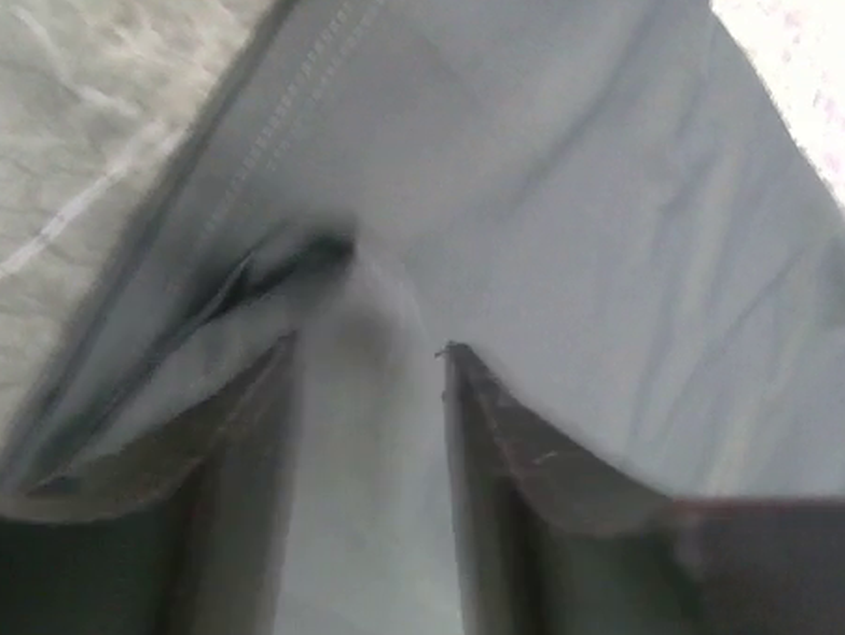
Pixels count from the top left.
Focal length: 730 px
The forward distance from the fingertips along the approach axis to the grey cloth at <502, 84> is 118 mm.
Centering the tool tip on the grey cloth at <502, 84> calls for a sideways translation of 37 mm to the right.
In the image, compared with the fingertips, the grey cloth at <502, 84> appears higher.
